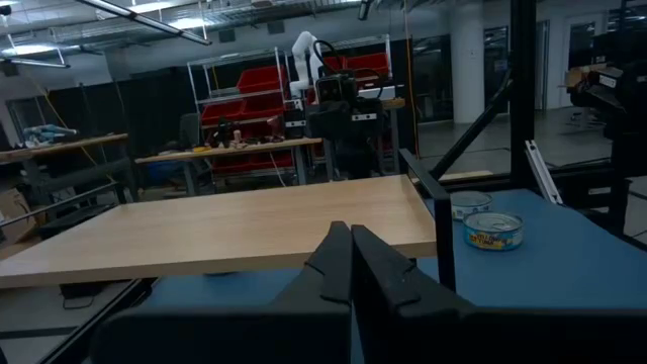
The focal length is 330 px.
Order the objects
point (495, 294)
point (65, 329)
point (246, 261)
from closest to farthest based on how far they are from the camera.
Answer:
1. point (246, 261)
2. point (495, 294)
3. point (65, 329)

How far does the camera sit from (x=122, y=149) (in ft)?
11.95

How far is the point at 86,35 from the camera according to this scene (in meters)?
4.13

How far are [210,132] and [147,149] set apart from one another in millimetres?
998

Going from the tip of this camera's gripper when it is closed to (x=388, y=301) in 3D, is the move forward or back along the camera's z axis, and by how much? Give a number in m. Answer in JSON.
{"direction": "back", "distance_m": 0.044}

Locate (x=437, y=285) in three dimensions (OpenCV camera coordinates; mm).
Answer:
(23, 20, 66)

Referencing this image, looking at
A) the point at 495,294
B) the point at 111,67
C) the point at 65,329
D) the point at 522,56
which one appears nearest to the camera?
the point at 495,294

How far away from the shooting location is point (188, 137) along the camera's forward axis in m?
3.47

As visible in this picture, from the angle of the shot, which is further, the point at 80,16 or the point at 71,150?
the point at 80,16

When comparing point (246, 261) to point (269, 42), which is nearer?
point (246, 261)

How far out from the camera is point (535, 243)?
1.595ft

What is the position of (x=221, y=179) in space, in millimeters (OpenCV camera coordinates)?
(-1194, -62, 3768)

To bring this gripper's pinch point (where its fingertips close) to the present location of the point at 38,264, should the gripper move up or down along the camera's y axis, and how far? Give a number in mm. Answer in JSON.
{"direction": "down", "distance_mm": 50}

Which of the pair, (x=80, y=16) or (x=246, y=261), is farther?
(x=80, y=16)

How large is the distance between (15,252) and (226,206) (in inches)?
124.89

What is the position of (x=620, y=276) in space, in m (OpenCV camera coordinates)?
(0.353, 0.110, 0.388)

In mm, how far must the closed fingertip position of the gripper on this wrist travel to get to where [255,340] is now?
76

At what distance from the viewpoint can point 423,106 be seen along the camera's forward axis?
461.7 centimetres

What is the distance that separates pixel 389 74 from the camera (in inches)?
136.71

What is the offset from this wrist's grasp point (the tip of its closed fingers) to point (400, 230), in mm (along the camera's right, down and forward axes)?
(46, 15, 137)

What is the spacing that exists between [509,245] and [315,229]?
1.132ft

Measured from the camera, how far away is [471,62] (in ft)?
14.69

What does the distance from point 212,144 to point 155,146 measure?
1050 millimetres

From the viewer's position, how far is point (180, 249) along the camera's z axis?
27.1cm

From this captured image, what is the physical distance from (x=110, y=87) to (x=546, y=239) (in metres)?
4.78

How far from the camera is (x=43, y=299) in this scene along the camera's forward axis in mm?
2279

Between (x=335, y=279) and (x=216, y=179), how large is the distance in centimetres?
391.0
